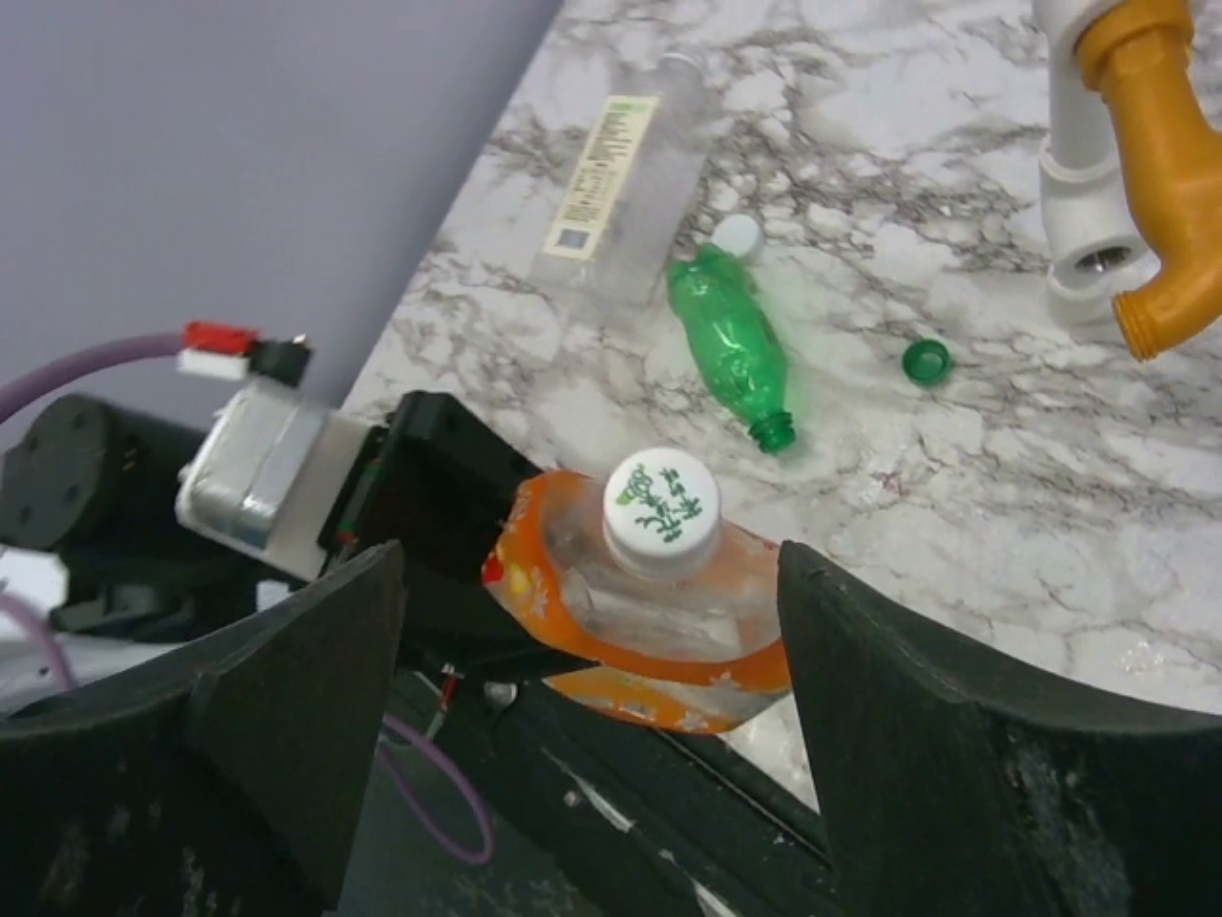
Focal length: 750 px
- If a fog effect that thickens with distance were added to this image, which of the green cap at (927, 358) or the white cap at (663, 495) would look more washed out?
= the green cap
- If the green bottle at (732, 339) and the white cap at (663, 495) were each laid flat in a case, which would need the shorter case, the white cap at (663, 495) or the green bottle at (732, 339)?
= the white cap
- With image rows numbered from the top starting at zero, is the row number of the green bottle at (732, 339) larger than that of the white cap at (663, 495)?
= no
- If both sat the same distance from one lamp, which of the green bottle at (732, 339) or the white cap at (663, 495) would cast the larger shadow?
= the green bottle
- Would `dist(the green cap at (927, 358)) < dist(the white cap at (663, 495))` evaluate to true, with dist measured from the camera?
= no
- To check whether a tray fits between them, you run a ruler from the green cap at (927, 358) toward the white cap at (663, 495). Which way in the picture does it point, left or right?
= left
